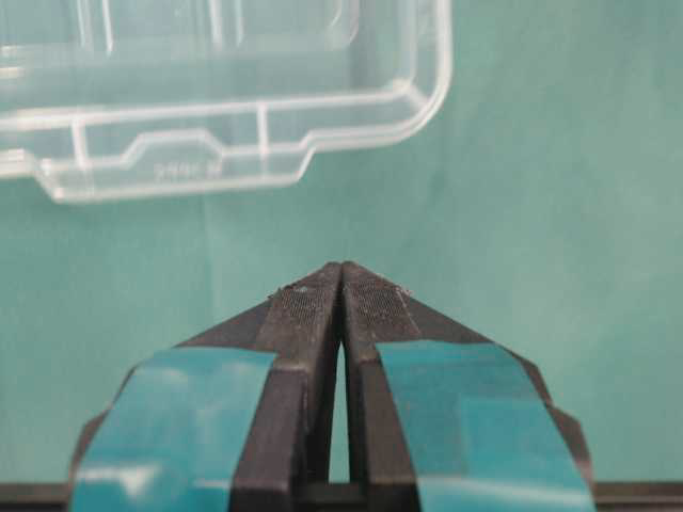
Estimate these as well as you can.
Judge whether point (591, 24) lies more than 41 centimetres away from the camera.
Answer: no
